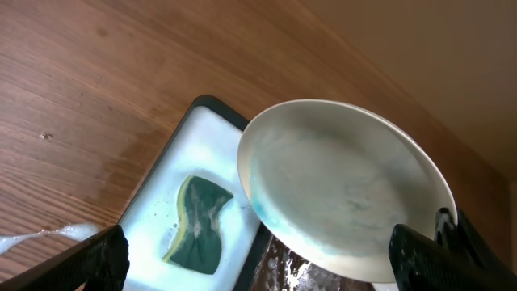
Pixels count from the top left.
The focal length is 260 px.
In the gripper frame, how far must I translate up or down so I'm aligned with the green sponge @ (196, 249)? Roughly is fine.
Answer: It's 20 centimeters down in the gripper's frame.
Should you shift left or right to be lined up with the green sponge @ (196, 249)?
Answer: I'm going with left.
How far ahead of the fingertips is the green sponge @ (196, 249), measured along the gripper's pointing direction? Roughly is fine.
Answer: 18 centimeters ahead.
